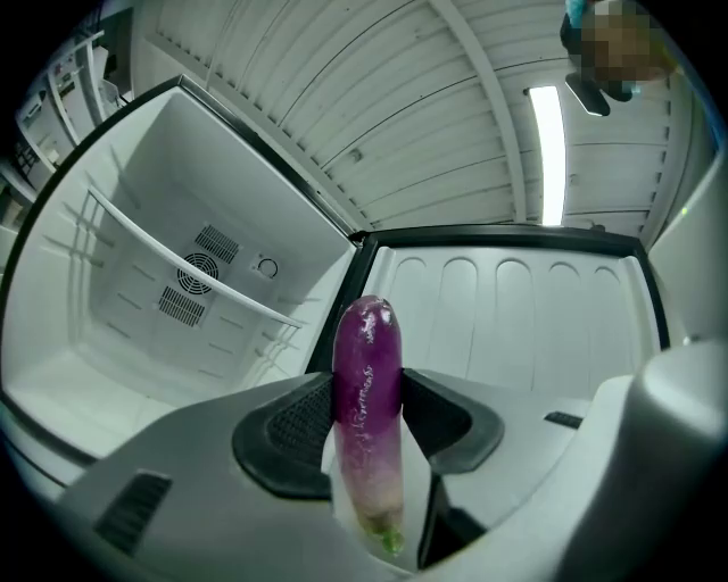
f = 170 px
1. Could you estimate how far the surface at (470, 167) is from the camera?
The z-distance from the camera to the surface at (470, 167) is 1315 mm.
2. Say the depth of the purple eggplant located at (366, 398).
The range from the camera to the purple eggplant located at (366, 398) is 85 mm.
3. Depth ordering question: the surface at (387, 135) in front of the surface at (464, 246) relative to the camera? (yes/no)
No.
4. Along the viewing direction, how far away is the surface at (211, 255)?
The camera's distance to the surface at (211, 255) comes out to 274 mm.
